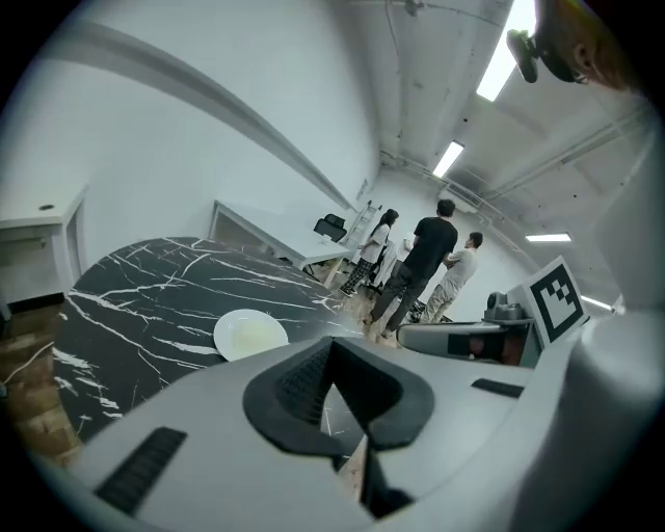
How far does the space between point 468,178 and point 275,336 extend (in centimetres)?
476.7

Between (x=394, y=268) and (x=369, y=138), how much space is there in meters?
2.590

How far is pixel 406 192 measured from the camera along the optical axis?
4037 millimetres

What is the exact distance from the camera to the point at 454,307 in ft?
12.319

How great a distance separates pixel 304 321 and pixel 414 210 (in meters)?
4.631

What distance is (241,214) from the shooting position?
1025 millimetres

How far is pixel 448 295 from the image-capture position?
1889 millimetres

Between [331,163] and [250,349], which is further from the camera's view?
[331,163]

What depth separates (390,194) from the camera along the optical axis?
13.746 ft

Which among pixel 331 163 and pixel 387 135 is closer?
pixel 331 163

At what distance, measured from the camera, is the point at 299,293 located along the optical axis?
1.799ft

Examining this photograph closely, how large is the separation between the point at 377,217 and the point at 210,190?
13.572 ft

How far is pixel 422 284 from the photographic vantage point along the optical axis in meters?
1.727

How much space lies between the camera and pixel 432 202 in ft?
12.555

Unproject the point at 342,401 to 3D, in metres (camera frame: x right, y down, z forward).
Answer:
(0.020, 0.269, 0.246)

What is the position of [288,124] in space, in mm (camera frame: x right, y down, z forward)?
(-393, -1264, 1110)

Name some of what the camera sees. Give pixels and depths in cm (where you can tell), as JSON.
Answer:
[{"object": "plate", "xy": [249, 336], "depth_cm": 28.7}, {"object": "table", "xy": [136, 287]}]

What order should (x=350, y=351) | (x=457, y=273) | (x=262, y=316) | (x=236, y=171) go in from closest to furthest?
(x=350, y=351)
(x=262, y=316)
(x=236, y=171)
(x=457, y=273)
